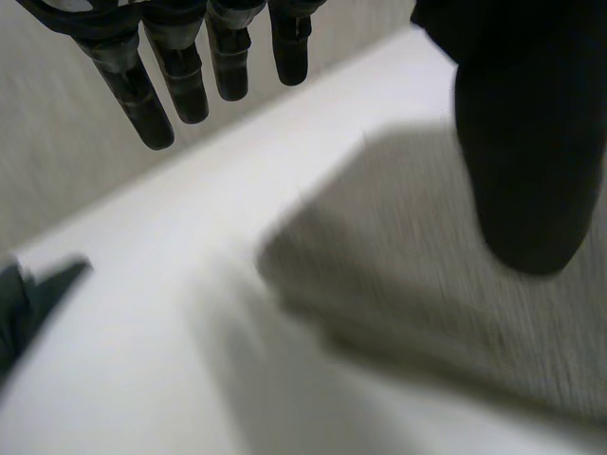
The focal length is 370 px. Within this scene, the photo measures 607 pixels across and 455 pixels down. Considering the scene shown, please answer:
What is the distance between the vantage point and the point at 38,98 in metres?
0.511

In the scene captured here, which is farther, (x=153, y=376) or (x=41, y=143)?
(x=41, y=143)

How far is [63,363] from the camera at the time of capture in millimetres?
282

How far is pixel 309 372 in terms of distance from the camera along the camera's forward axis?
202 mm

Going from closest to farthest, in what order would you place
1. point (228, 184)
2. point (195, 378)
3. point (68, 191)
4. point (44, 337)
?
point (195, 378) → point (44, 337) → point (228, 184) → point (68, 191)

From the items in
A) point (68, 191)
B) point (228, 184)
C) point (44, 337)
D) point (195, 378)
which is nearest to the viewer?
point (195, 378)

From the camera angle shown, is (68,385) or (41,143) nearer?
(68,385)

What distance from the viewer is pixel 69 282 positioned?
0.365 metres

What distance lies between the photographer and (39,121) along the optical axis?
520mm

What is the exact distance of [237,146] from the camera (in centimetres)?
56.9

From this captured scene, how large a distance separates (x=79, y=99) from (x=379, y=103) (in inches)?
16.90

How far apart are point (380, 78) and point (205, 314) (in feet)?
1.542

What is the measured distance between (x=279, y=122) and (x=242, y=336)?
1.378ft

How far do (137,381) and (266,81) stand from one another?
57.2 centimetres

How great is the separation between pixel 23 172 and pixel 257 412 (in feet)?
1.759

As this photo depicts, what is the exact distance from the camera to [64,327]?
32.1cm

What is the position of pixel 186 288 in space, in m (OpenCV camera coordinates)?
(-0.096, 0.047, 0.303)

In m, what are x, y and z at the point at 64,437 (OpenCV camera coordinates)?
(-0.146, 0.125, 0.223)

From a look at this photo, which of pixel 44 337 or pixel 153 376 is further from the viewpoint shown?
pixel 44 337

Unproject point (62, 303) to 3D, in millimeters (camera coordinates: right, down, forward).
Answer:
(-229, 69, 349)

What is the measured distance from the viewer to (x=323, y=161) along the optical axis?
0.404 meters

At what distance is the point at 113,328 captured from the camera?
295mm

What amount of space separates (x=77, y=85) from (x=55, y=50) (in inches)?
1.88
